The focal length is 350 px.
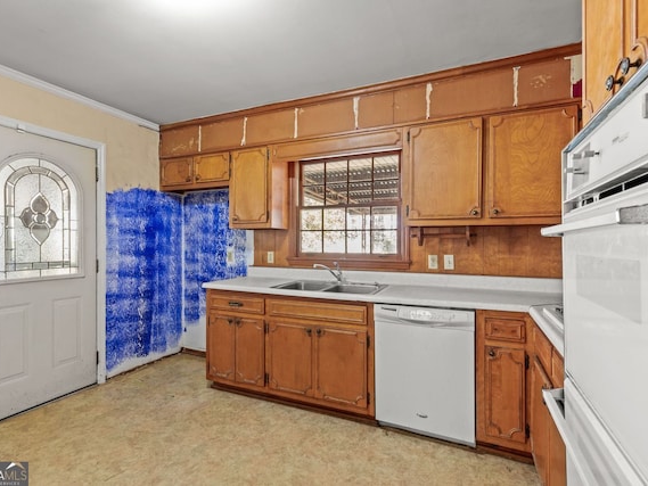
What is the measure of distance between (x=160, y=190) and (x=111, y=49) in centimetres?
174

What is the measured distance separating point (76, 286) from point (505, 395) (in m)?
3.42

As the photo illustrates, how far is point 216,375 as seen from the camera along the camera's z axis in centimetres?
308

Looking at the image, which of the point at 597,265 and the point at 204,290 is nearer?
the point at 597,265

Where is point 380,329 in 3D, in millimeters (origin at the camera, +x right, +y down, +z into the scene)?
(394, 599, 2436)

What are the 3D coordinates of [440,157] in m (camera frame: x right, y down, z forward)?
(0.86, -0.63, 2.61)

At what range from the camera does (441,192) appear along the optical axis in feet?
8.54

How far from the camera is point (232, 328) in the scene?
119 inches

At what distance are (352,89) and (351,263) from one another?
4.87 ft

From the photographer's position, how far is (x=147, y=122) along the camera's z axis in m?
3.66

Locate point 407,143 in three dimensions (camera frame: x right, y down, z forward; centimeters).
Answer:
(64, -77, 272)

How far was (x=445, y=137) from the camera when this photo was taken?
8.50 ft

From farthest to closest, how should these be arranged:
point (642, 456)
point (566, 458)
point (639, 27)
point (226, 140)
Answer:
point (226, 140), point (566, 458), point (639, 27), point (642, 456)

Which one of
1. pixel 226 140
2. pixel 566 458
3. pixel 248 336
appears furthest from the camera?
pixel 226 140

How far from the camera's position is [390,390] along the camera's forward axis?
2.42 meters

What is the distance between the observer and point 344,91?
9.57ft

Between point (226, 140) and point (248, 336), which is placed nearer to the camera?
point (248, 336)

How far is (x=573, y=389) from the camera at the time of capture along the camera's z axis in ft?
3.53

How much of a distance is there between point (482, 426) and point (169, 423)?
6.98ft

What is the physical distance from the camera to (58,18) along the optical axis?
6.43ft

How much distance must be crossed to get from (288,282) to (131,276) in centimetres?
166

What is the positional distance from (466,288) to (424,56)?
1707mm

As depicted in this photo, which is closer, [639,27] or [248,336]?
[639,27]
